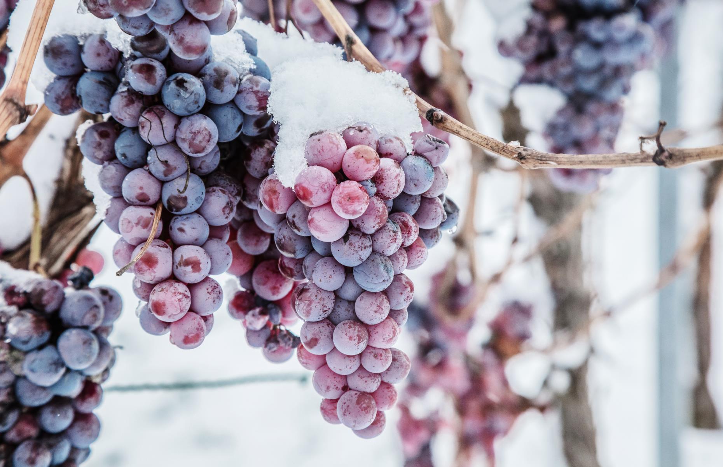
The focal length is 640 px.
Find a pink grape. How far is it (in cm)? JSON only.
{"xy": [189, 37], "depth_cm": 20.9}
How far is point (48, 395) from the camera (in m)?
0.27
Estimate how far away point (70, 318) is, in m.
0.27
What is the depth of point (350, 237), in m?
0.22
